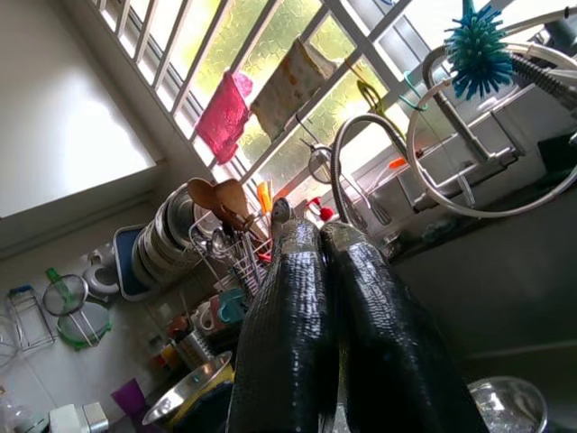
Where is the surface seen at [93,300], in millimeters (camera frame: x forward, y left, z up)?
(1065, 595, -276)

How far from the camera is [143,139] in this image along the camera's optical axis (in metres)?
1.121

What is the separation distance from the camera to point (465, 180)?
52.2 cm

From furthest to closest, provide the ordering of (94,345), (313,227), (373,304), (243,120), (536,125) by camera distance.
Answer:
1. (94,345)
2. (243,120)
3. (536,125)
4. (313,227)
5. (373,304)

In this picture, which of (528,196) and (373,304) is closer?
(373,304)

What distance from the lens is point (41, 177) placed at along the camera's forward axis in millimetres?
908

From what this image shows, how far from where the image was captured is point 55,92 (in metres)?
1.034

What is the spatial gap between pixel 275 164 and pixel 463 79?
23.25 inches

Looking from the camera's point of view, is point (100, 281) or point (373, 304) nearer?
point (373, 304)

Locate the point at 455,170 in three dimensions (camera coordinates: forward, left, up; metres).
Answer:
(0.595, -0.283, 0.068)

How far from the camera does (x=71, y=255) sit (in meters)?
1.090

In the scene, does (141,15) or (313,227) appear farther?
(141,15)

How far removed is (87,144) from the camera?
3.315ft

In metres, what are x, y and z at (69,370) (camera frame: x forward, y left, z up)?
(0.971, 0.610, -0.446)

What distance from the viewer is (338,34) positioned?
69.8 centimetres

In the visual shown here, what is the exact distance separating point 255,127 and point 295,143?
0.134 m

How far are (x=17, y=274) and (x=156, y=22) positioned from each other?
32.69 inches

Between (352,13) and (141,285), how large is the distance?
96.8 centimetres

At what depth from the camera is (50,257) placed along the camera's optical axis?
1.056m

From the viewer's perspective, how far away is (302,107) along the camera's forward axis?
2.556 feet

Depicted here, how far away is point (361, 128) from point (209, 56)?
1.621 feet

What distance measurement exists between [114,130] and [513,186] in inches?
41.51

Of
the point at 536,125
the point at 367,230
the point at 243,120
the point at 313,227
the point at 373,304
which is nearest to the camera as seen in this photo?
the point at 373,304
